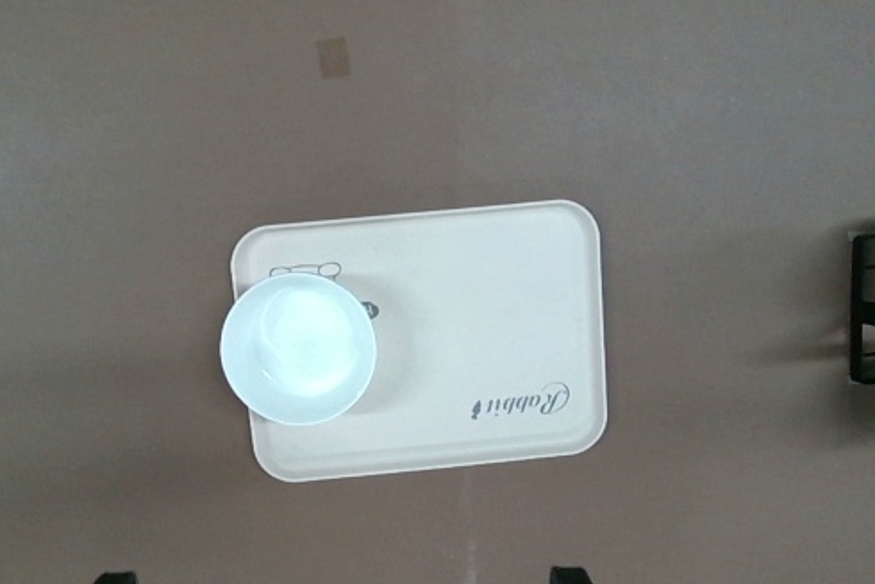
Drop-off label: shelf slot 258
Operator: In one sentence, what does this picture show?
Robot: An overhead view shows a round white bowl on a light rectangular tray with printed decoration, set on a plain brownish surface.
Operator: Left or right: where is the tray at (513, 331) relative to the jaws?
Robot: Right.
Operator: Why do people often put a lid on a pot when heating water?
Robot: A lid keeps the heat in, so the water boils sooner.
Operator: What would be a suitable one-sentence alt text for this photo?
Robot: A white bowl rests on one side of a pale tray, seen from above.
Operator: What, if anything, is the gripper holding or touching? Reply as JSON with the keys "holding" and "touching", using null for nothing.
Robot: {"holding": null, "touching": null}
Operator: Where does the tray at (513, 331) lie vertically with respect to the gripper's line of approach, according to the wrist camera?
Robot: Up 1.5 centimeters.
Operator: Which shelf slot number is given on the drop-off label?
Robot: Slot 258
